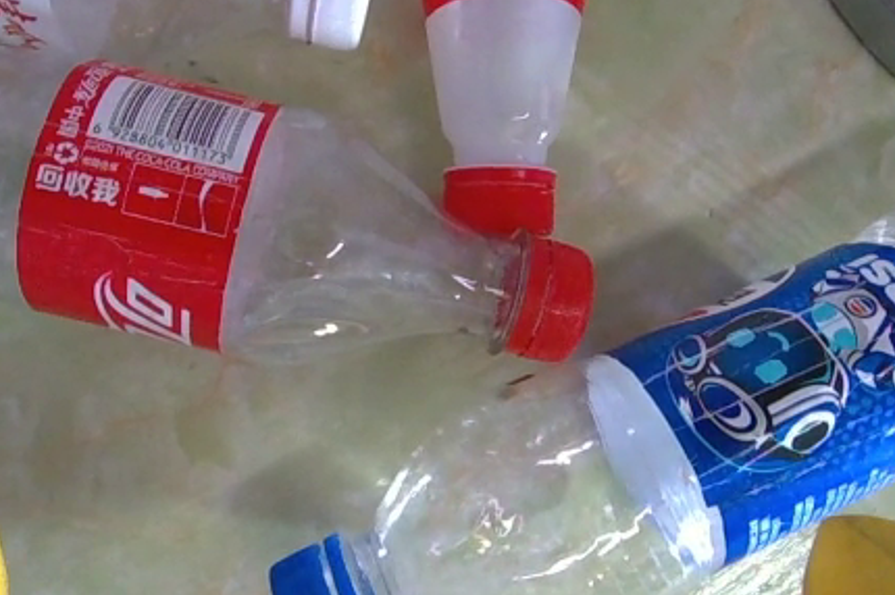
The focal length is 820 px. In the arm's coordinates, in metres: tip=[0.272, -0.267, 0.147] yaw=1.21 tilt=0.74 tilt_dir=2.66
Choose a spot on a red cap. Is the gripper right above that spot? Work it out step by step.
Red cap: pixel (500, 200)
Going straight down, the gripper lands at: (349, 462)
Error right in the image ≈ 0.036 m
Error up in the image ≈ 0.068 m
Image right, in the arm's axes = (cos(yaw), sin(yaw)) = (cos(1.21), sin(1.21)) = (0.353, 0.936)
Image up, in the arm's axes = (-sin(yaw), cos(yaw)) = (-0.936, 0.353)
Move = error right × image right + error up × image up = 0.036 × (0.353, 0.936) + 0.068 × (-0.936, 0.353) = (-0.051, 0.058) m
New position = tip + move = (0.272, -0.267) + (-0.051, 0.058) = (0.221, -0.209) m
Distance to move = √((-0.051)² + 0.058²) = 0.077 m
Lined up (within 0.02 m)? 0.077 ≥ 0.02, so no
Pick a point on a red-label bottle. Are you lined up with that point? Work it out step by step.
Red-label bottle: pixel (250, 240)
Going straight down, the gripper lands at: (349, 462)
Error right in the image ≈ -0.024 m
Error up in the image ≈ 0.047 m
Image right, in the arm's axes = (cos(yaw), sin(yaw)) = (cos(1.21), sin(1.21)) = (0.353, 0.936)
Image up, in the arm's axes = (-sin(yaw), cos(yaw)) = (-0.936, 0.353)
Move = error right × image right + error up × image up = -0.024 × (0.353, 0.936) + 0.047 × (-0.936, 0.353) = (-0.052, -0.006) m
New position = tip + move = (0.272, -0.267) + (-0.052, -0.006) = (0.220, -0.273) m
Distance to move = √((-0.052)² + (-0.006)²) = 0.052 m
Lined up (within 0.02 m)? 0.052 ≥ 0.02, so no
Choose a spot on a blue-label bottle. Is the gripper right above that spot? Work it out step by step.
Blue-label bottle: pixel (727, 417)
Going straight down, the gripper lands at: (349, 462)
Error right in the image ≈ 0.080 m
Error up in the image ≈ 0.013 m
Image right, in the arm's axes = (cos(yaw), sin(yaw)) = (cos(1.21), sin(1.21)) = (0.353, 0.936)
Image up, in the arm's axes = (-sin(yaw), cos(yaw)) = (-0.936, 0.353)
Move = error right × image right + error up × image up = 0.080 × (0.353, 0.936) + 0.013 × (-0.936, 0.353) = (0.016, 0.079) m
New position = tip + move = (0.272, -0.267) + (0.016, 0.079) = (0.288, -0.188) m
Distance to move = √(0.016² + 0.079²) = 0.081 m
Lined up (within 0.02 m)? 0.081 ≥ 0.02, so no
